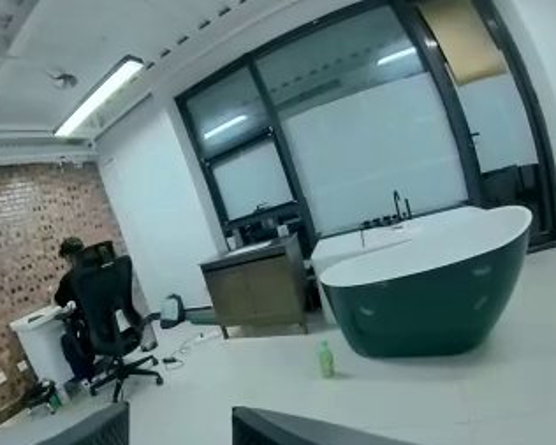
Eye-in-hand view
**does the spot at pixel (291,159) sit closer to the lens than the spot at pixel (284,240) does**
no

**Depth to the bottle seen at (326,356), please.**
roughly 4.7 feet

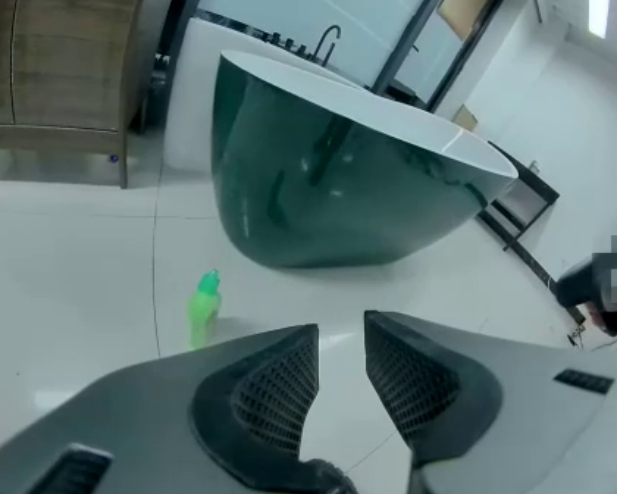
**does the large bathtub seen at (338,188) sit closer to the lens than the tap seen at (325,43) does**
yes

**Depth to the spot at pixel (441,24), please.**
roughly 3.9 feet

